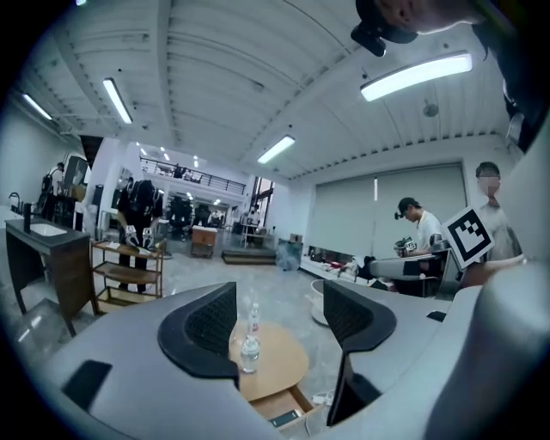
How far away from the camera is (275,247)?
4.50 m

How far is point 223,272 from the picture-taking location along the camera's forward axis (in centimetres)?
237.2

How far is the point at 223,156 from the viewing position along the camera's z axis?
10.853 feet

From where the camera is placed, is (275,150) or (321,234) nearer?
(275,150)

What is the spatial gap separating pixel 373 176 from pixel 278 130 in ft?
7.12

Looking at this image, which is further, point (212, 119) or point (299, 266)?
point (299, 266)

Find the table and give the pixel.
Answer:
[275,366]

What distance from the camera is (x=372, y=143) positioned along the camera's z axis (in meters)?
1.87

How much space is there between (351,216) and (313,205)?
118.0cm

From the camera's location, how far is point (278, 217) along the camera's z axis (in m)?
4.77

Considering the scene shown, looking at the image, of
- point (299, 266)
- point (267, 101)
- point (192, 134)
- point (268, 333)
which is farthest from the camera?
point (299, 266)

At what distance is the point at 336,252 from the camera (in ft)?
9.40

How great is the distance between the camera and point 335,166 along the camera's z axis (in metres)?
2.92

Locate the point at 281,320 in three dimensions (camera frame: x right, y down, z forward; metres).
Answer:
(0.049, 1.214, 1.306)

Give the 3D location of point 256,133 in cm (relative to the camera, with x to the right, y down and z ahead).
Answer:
(-41.0, -167.0, 229.0)

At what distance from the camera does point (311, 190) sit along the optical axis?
143.16 inches

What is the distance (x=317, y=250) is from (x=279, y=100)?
3307mm

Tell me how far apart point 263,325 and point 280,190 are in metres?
4.58
